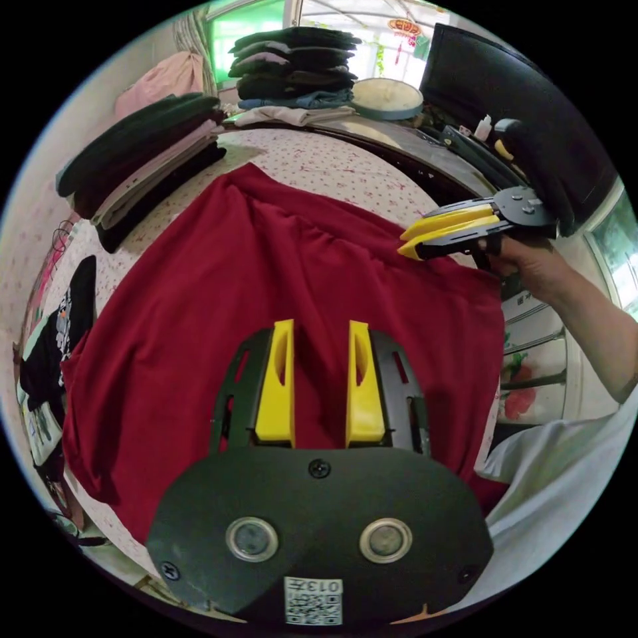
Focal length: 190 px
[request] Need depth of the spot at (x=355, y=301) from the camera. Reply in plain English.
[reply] The range from the camera to the spot at (x=355, y=301) is 25.2 cm.
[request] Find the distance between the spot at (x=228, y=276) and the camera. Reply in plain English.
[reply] Measured from the camera, the spot at (x=228, y=276) is 25.0 cm away.
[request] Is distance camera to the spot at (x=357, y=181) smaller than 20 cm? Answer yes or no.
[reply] no
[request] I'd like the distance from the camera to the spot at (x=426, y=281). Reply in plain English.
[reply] From the lens, the spot at (x=426, y=281) is about 27.1 cm away.
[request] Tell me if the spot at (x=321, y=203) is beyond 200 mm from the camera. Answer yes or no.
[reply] yes
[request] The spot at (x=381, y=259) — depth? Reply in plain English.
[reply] The spot at (x=381, y=259) lies at roughly 28.0 cm from the camera.
